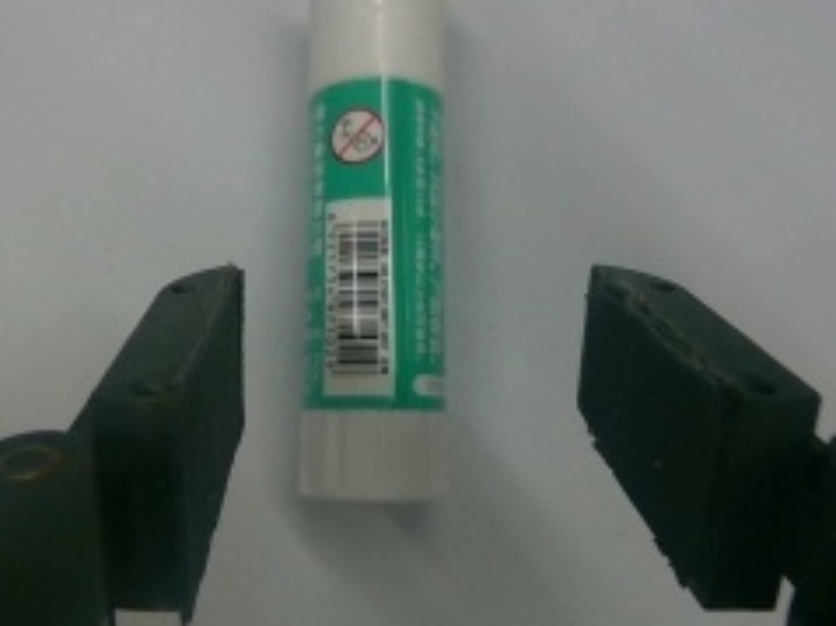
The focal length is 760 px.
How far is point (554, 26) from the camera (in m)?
0.16
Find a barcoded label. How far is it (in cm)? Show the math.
Location: (358, 253)
Edge pixels: (358, 201), (358, 393)
Size in pixels = 393 - 201 = 192 px
Actual size ~ 3.1 cm
Distance = focal length * actual size / size in pixels = 760 * 3.1 / 192 = 12.3 cm
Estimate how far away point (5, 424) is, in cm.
14.0
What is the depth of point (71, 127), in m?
0.15
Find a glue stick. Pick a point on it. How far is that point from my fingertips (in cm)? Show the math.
Where the fingertips would meet: at (405, 323), depth ~ 11.2 cm
Glue stick: at (376, 459), depth ~ 11.8 cm
Ahead = object depth - fingertip depth = 11.8 - 11.2 = 0.6 cm
Right of the fingertips ~ -0.4 cm
Down from the fingertips ~ 2.2 cm
Distance = sqrt(ahead**2 + right**2 + down**2) = sqrt(0.6**2 + (-0.4)**2 + 2.2**2) = 2.3 cm
